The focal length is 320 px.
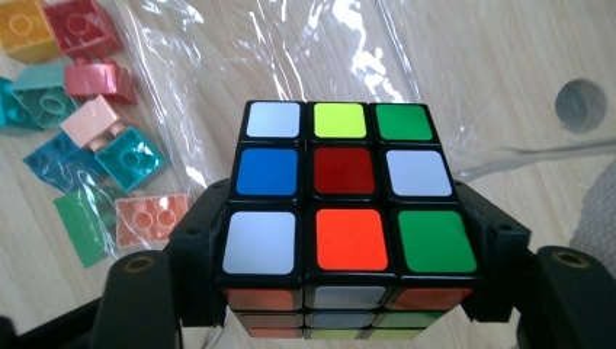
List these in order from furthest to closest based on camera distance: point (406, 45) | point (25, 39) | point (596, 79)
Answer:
point (596, 79)
point (406, 45)
point (25, 39)

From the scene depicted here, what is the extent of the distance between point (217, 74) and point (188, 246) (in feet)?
0.649

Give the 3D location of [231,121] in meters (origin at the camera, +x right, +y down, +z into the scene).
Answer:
(-0.056, -0.041, 0.237)

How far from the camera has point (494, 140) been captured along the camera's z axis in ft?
0.863

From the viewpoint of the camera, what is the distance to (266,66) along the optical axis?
9.41 inches

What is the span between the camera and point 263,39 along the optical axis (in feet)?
0.782

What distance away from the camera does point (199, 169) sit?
0.234 metres

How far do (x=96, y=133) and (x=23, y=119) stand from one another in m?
0.056

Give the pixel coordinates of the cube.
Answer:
(346, 167)

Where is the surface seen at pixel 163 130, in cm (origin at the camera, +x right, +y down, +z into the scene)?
(-10.5, -3.3, 23.1)

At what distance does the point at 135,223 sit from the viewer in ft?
0.690

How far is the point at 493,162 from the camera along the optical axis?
0.862 ft

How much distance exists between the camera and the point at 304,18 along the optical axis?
9.52 inches

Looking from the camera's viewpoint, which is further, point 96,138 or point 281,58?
point 281,58

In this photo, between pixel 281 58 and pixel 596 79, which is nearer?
pixel 281 58

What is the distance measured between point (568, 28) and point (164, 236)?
367 millimetres

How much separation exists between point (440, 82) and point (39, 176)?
0.295 meters

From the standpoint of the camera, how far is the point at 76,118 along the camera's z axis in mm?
195
